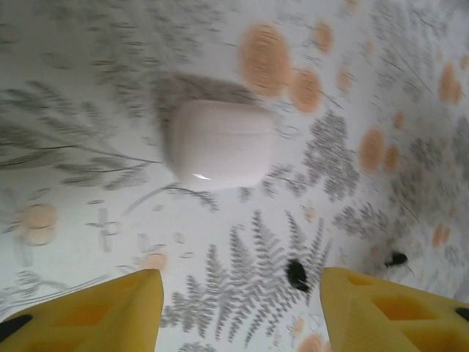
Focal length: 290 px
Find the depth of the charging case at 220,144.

About 13.8 cm

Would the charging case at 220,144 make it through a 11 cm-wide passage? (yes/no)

Yes

